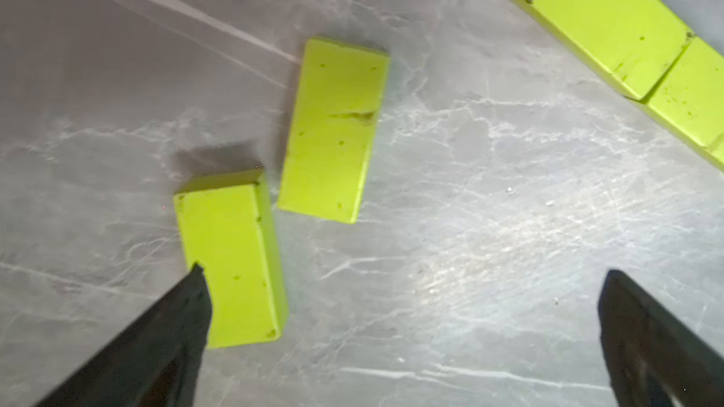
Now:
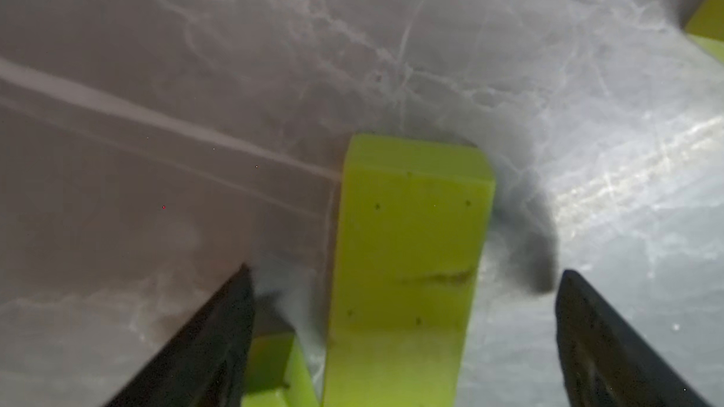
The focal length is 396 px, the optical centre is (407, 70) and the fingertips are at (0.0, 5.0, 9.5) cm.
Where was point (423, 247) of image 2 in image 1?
[347, 94]
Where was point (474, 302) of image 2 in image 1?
[375, 138]
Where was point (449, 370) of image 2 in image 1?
[357, 177]
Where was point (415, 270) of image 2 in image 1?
[341, 108]
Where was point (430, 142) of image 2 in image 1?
[360, 45]
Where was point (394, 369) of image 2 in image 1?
[324, 175]
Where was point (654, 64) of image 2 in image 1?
[491, 12]
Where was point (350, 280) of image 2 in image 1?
[303, 112]
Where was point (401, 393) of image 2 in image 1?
[327, 193]
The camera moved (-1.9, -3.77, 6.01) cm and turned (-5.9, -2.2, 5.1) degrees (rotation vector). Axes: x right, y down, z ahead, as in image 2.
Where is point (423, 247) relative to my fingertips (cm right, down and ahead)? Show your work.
In image 1: (347, 94)
Lens distortion: small
Corrected for the turn = (347, 94) rotated by (5.9, 2.2, -5.1) degrees = (363, 58)
Parallax in y = 58 - 247 = -189 px
Pixels from centre = 58 - 70 = -12 px
Depth = (focal length * move down - pixels from centre * move ahead) / parallax = (396 * (-3.77) - (-12) * 6.01) / (-189) = (-1492.92 - (-72.12)) / (-189) = -1420.8 / (-189) = 7.5 cm
Right of the camera ≈ 0.3 cm
Down from the camera ≈ 3.2 cm
From the fingertips = (right, down, depth) - fingertips = (0.3, 3.2, 7.5) - (0.0, 5.0, 9.5) = (0.3, -1.8, -2.0) cm
Between the fingers? no
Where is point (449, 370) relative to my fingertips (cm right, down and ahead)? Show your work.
In image 1: (357, 177)
Lens distortion: small
Corrected for the turn = (357, 177) rotated by (5.9, 2.2, -5.1) degrees = (381, 137)
Parallax in y = 137 - 370 = -233 px
Pixels from centre = 137 - 70 = 67 px
Depth = (focal length * move down - pixels from centre * move ahead) / parallax = (396 * (-3.77) - 67 * 6.01) / (-233) = (-1492.92 - 402.67) / (-233) = -1895.59 / (-233) = 8.1 cm
Right of the camera ≈ 0.9 cm
Down from the camera ≈ 5.8 cm
From the fingertips = (right, down, depth) - fingertips = (0.9, 5.8, 8.1) - (0.0, 5.0, 9.5) = (0.9, 0.8, -1.4) cm
Between the fingers? yes
